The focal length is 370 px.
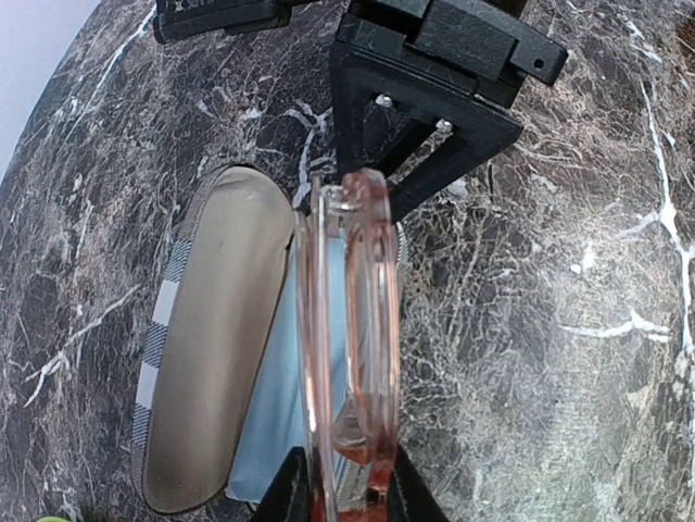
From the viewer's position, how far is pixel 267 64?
9.24 inches

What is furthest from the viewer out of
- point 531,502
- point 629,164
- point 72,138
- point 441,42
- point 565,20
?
point 72,138

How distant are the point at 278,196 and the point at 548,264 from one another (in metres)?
0.137

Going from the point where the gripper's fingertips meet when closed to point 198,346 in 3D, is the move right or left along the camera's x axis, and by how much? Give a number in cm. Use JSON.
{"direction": "left", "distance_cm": 5.9}

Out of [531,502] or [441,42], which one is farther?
[531,502]

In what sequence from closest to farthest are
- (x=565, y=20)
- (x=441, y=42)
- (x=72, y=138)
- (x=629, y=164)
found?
(x=441, y=42) → (x=629, y=164) → (x=565, y=20) → (x=72, y=138)

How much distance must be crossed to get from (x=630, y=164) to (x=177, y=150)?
290 millimetres

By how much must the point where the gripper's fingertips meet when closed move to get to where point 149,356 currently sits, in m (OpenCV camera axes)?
(-0.073, -0.019, 0.031)

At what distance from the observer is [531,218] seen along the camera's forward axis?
0.175 meters

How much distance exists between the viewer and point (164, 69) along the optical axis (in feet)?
0.854

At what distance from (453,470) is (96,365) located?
22.7cm

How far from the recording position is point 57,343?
0.726 feet

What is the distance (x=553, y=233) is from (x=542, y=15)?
0.560 feet

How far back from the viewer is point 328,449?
7.7 centimetres

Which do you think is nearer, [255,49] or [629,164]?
[629,164]

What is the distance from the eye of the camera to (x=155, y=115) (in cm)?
24.7

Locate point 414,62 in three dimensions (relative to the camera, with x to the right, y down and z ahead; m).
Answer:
(0.022, -0.057, 0.095)

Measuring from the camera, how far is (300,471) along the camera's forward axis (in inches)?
2.95

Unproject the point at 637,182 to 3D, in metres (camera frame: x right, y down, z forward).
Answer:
(0.174, -0.047, 0.164)

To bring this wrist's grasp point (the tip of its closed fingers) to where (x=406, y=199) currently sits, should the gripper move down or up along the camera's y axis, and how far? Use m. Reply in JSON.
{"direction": "up", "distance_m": 0.078}

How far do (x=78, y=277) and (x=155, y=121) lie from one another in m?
0.131

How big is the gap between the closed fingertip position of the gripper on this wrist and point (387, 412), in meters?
0.028

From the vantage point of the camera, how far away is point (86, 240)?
0.770 ft

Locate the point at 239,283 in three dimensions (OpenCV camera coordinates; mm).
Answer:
(-43, 9, 159)

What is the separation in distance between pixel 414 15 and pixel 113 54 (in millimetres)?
354

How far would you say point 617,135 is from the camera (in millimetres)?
172

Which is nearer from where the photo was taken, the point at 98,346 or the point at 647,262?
the point at 647,262
